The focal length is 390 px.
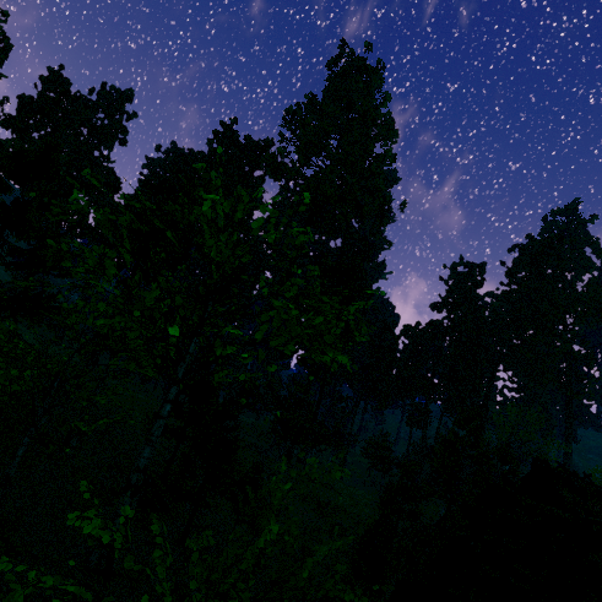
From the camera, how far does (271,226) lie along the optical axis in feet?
38.4

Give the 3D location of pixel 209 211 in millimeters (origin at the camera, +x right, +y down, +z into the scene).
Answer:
(-2740, -2666, 11611)

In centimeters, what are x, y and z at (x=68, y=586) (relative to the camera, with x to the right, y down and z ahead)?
(-218, 267, 367)

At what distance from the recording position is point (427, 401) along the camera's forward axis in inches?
2287

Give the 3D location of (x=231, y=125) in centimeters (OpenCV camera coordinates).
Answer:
(-956, -2394, 5322)

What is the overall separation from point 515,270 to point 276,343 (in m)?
62.3

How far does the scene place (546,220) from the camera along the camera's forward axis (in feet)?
246

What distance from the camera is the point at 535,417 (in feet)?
183

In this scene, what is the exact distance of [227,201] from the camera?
15.2 meters

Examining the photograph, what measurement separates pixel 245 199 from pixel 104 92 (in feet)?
135

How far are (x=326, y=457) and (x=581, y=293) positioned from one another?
47.3 meters

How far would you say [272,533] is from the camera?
3219 mm

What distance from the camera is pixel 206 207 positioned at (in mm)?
11470

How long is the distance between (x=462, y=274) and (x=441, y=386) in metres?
18.6

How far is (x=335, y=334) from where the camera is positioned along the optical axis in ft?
36.9

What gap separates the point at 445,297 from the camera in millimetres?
62569
